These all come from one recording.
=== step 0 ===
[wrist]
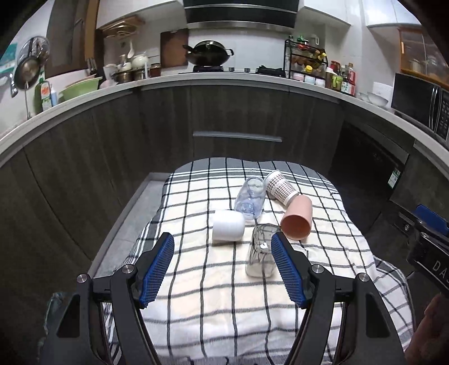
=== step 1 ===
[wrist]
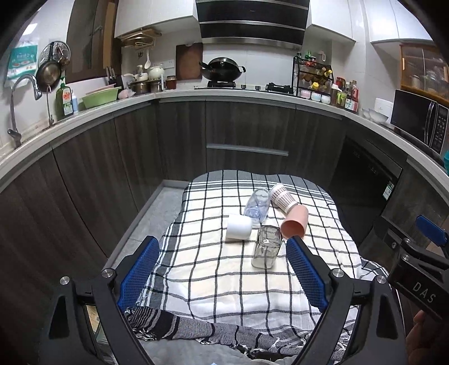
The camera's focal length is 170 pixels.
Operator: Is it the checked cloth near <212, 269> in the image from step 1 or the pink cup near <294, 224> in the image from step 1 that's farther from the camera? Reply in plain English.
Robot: The farther one is the pink cup.
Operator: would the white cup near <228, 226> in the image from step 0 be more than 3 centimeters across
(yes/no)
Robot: Yes
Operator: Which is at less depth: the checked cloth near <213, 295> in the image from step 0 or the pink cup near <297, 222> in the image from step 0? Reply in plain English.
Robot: Going with the checked cloth.
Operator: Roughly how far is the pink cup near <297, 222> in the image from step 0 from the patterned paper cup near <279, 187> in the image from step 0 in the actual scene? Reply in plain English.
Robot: Estimated: 11.7 centimeters.
